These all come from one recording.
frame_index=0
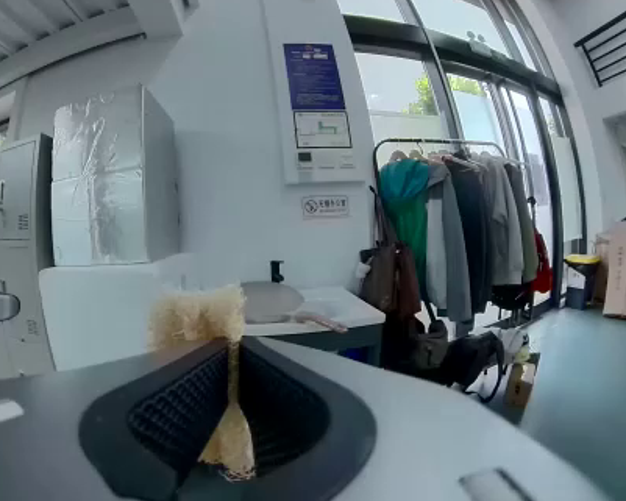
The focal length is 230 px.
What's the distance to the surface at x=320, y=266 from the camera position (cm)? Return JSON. {"answer_cm": 125.4}
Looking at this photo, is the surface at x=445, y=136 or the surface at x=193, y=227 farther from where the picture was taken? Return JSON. {"answer": "surface at x=445, y=136"}
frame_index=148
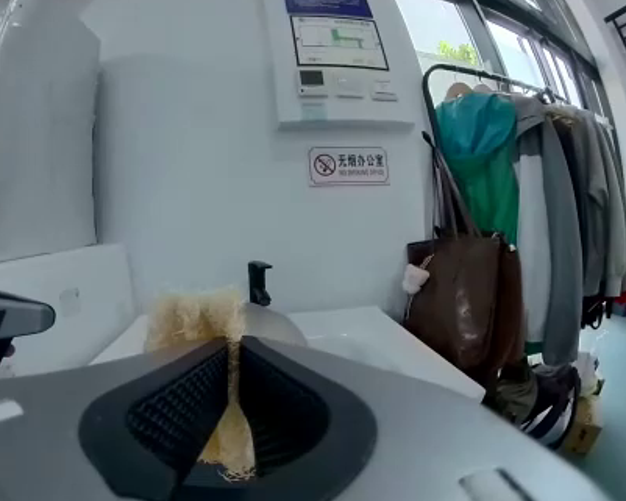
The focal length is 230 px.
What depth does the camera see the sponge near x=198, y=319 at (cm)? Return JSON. {"answer_cm": 11.0}
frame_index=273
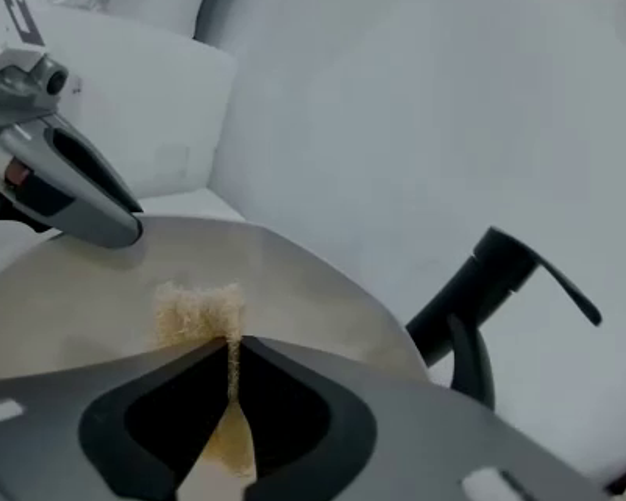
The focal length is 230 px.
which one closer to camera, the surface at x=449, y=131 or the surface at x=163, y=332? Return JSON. {"answer": "surface at x=163, y=332"}
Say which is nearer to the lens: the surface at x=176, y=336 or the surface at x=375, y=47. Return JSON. {"answer": "surface at x=176, y=336"}
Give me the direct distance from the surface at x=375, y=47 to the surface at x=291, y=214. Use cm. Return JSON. {"answer_cm": 23.5}
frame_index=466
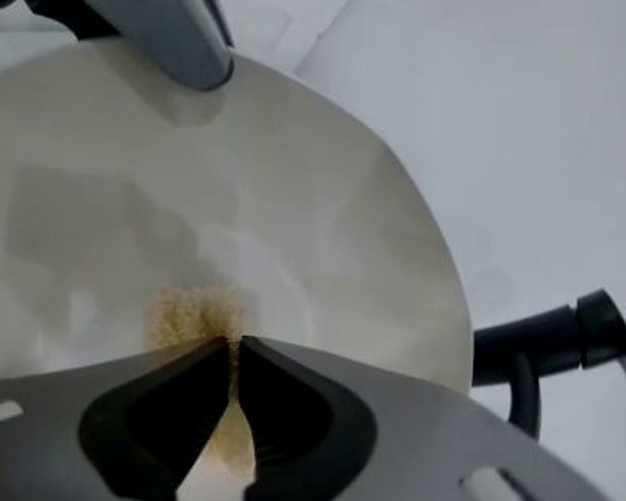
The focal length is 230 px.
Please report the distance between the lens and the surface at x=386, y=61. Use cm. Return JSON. {"answer_cm": 23.1}
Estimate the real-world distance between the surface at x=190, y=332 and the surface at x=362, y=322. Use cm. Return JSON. {"answer_cm": 11.7}
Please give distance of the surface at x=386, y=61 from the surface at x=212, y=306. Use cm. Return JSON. {"answer_cm": 30.6}
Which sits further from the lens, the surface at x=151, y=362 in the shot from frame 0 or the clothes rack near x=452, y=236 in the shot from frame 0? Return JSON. {"answer": "clothes rack near x=452, y=236 in the shot from frame 0"}
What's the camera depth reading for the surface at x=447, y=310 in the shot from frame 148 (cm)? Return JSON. {"answer_cm": 56.5}
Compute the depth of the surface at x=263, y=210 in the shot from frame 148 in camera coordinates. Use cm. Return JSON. {"answer_cm": 64.4}
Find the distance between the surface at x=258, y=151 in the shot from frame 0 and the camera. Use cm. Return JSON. {"answer_cm": 112.6}
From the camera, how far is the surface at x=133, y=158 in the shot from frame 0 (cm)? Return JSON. {"answer_cm": 60.2}
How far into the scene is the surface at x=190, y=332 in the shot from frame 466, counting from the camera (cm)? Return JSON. {"answer_cm": 10.8}
